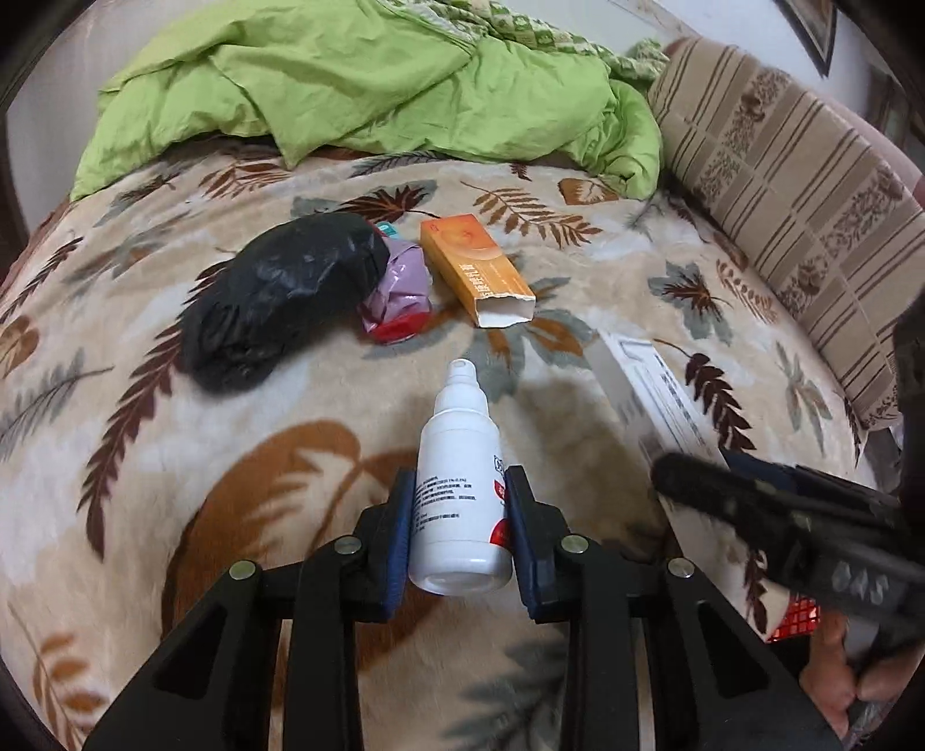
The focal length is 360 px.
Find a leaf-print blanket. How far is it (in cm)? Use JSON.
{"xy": [287, 463], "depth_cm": 14.6}
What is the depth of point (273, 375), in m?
0.174
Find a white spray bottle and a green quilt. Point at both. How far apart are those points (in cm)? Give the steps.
White spray bottle: pixel (461, 554), depth: about 8.2 cm
Green quilt: pixel (470, 79), depth: about 40.6 cm
Gap in the image plane: about 52.5 cm
Depth gap = 40.6 - 8.2 = 32.4 cm
Straight-line distance = sqrt(gap in the image plane^2 + depth gap^2) = sqrt(52.5^2 + 32.4^2) = 61.7 cm
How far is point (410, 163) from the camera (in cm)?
40.0
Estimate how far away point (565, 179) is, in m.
0.480
